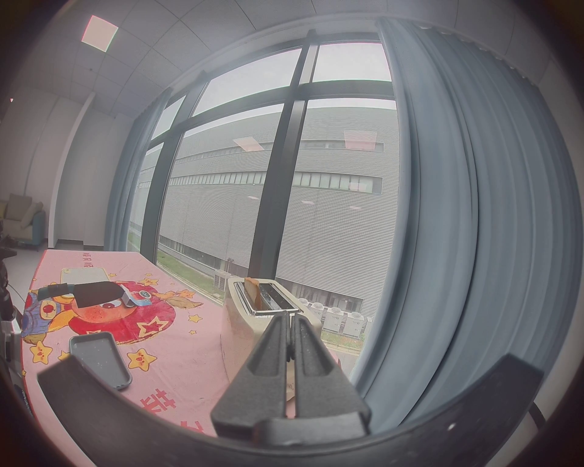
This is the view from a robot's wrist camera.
Query: Based on this photo, what's the distance between the surface at (193, 218) and the surface at (344, 150)? Report lengths in cm. Roughly is fine. Use a full sentence.
Result: The segment joining the surface at (193, 218) and the surface at (344, 150) has a length of 117 centimeters.
Query: Could you tell me how far apart the surface at (239, 190) and the surface at (300, 136) really are? Report lengths in cm. Roughly is fine. Use a full sentence.
Result: The distance of the surface at (239, 190) from the surface at (300, 136) is about 50 centimeters.
Query: How much distance separates the camera from the surface at (344, 150)? Report lengths in cm. Roughly is fine. Use a full sentence.
Result: Seen from the camera, the surface at (344, 150) lies at a depth of 74 centimeters.
